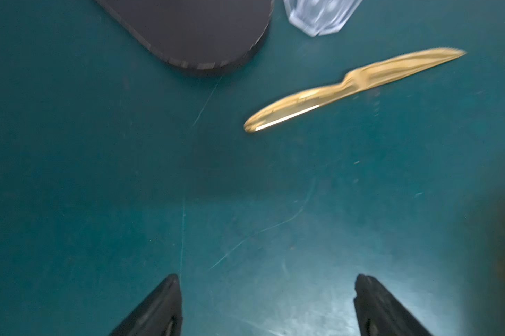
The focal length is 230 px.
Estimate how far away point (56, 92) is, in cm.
18.7
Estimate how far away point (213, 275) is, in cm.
18.1
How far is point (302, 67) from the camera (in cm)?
20.9
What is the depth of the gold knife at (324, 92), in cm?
21.8
